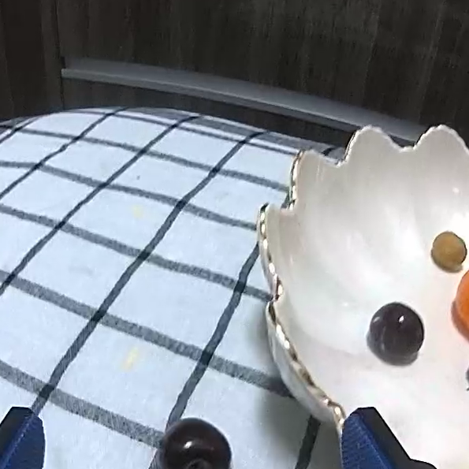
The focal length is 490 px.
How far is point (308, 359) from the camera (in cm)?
19.1
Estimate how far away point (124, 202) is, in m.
0.325
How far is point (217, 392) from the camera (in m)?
0.222
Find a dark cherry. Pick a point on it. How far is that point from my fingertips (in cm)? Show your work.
Where the fingertips would meet: at (196, 413), depth ≈ 12.9 cm
Dark cherry: at (194, 450), depth ≈ 17.9 cm
Ahead = object depth − fingertip depth = 17.9 − 12.9 = 5.0 cm
Right of the fingertips ≈ 0.0 cm
Down from the fingertips ≈ 2.9 cm
Distance = √(ahead² + right² + down²) = √(5.0² + 0.0² + 2.9²) = 5.8 cm
